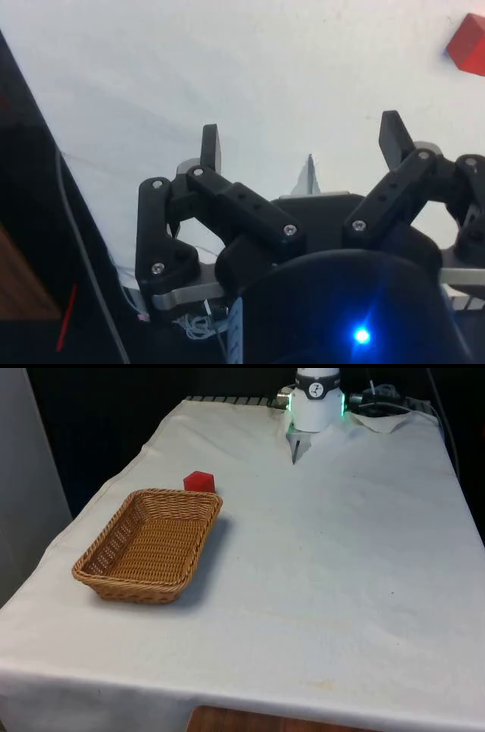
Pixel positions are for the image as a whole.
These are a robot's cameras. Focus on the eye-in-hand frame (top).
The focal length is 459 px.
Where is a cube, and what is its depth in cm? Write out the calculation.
Location: (470, 46)
Edge pixels: (465, 16), (465, 71)
Span in pixels = 71 - 16 = 55 px
Physical span ≈ 6.7 cm
Depth = focal length × physical span / span in pixels = 459 × 6.7 / 55 = 55.9 cm
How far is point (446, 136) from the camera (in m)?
0.68
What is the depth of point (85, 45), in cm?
57.5
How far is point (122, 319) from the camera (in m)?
1.13
